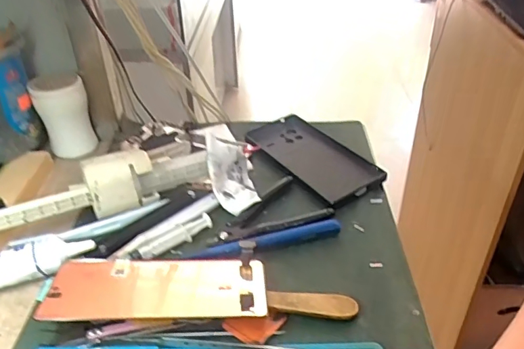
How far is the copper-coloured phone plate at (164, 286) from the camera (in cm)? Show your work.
Opposite edges: (47, 290), (265, 290)
Real span ≈ 16.7 cm
Apparent span = 265 − 47 = 218 px
Focal length ≈ 480 px
Depth = focal length × real span ÷ apparent span = 480 × 16.7 ÷ 218 = 36.8 cm
